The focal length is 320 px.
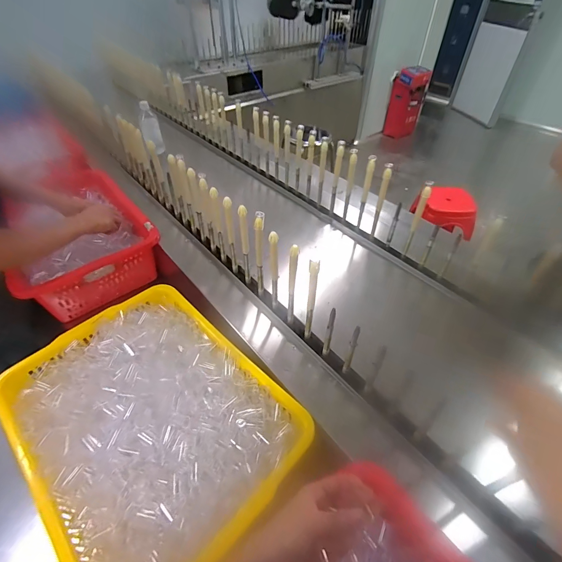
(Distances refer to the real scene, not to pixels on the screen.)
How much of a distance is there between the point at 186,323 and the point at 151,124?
2.774 feet

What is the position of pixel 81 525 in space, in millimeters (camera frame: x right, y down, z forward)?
(-286, 350, 464)

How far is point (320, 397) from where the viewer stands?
1.903 ft

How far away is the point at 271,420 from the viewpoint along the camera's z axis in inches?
21.43

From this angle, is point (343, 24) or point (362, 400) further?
point (343, 24)

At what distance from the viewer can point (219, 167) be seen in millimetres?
1253

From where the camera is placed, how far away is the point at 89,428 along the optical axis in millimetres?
535

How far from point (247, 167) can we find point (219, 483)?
1007 mm

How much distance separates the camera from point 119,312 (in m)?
0.686

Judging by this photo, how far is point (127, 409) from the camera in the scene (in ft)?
1.793

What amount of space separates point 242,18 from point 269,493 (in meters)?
2.545

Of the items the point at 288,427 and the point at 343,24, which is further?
the point at 343,24

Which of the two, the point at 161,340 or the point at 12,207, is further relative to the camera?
the point at 12,207

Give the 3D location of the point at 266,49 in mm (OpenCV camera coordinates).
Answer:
(-102, -1669, 2337)

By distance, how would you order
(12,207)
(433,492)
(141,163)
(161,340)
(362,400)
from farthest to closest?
(141,163) → (12,207) → (161,340) → (362,400) → (433,492)

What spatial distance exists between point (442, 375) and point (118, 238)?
0.911 meters

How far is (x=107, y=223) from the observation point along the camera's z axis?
81.9 centimetres

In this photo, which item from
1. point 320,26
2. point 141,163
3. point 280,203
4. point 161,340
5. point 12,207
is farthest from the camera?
point 320,26

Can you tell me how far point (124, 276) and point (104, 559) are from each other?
612 mm

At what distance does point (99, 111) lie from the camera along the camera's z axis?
108.3 cm

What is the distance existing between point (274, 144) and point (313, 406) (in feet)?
2.541

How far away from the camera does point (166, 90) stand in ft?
4.583

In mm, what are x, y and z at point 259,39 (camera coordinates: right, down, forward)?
(-151, -1674, 2255)
